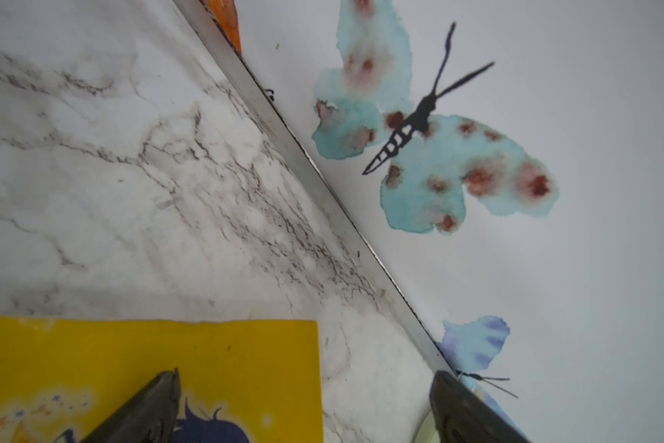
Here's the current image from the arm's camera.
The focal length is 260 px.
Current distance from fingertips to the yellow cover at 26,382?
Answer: 8.8 cm.
